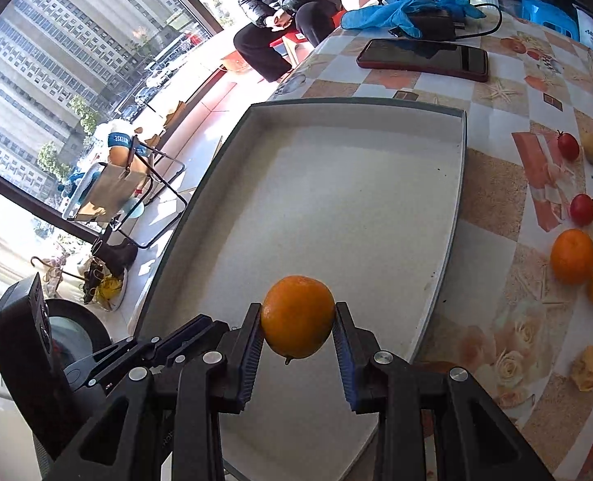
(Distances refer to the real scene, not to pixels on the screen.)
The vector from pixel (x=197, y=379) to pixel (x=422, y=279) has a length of 13 centimeters.
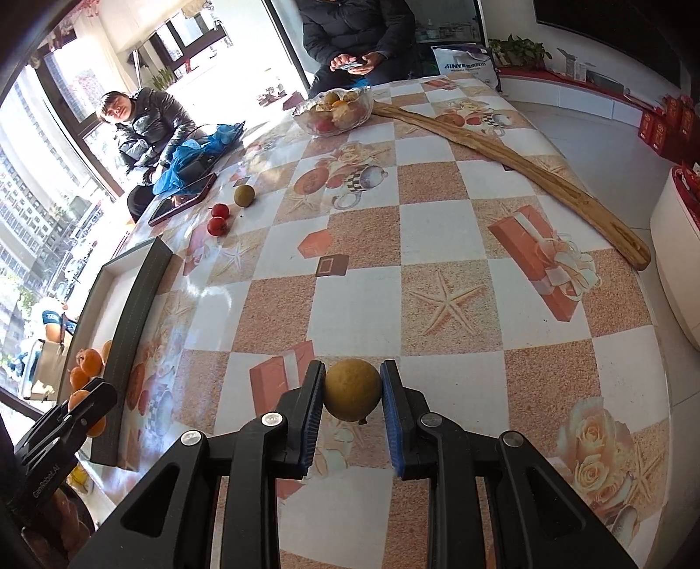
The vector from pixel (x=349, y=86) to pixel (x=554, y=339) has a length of 124 centimeters.
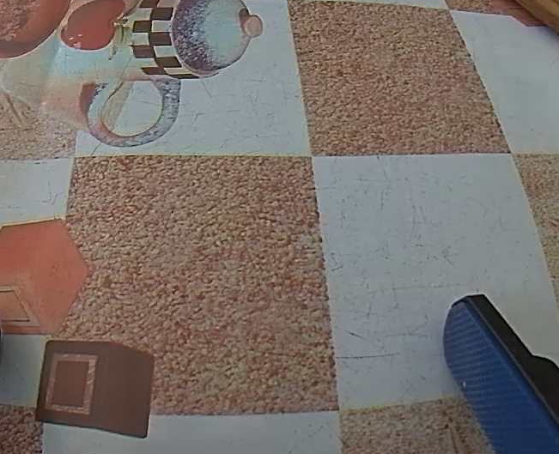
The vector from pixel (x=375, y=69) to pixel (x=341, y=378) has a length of 10 centimeters.
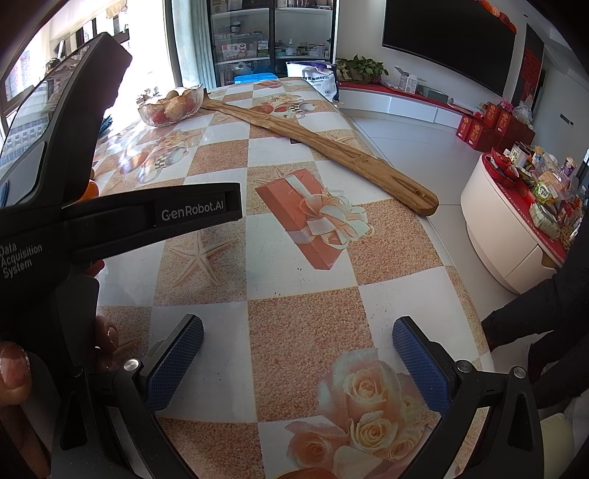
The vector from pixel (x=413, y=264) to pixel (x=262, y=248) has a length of 10 centimeters.
